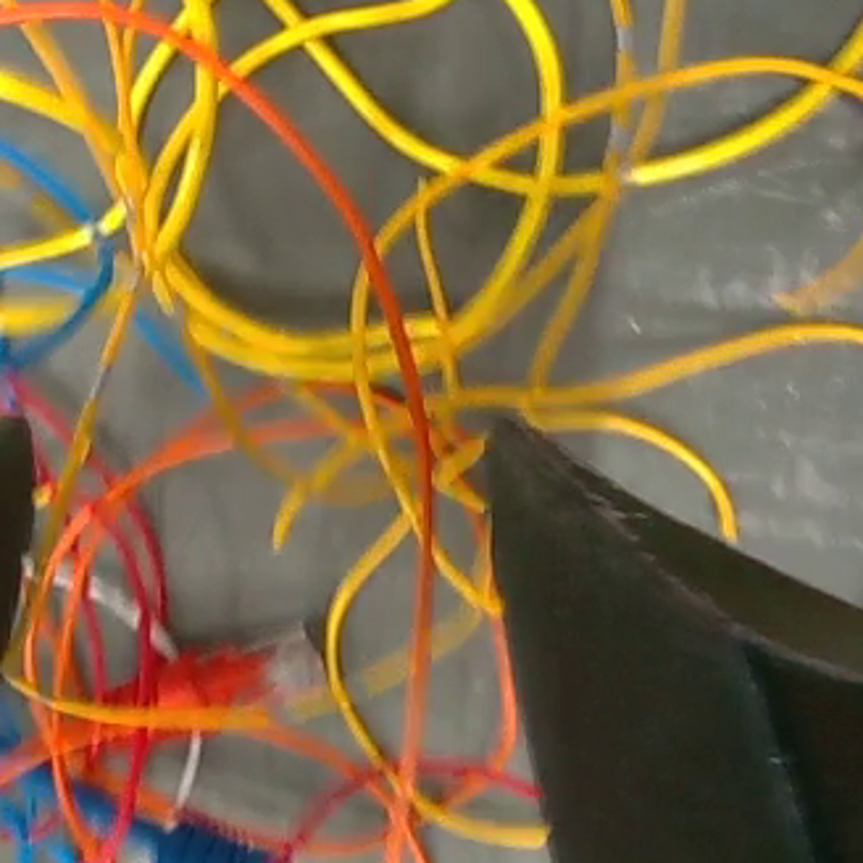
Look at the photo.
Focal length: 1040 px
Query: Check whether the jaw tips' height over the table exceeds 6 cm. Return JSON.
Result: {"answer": false}
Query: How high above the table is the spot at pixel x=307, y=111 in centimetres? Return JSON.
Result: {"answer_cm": 0.0}
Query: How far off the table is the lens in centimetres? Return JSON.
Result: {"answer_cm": 16.7}
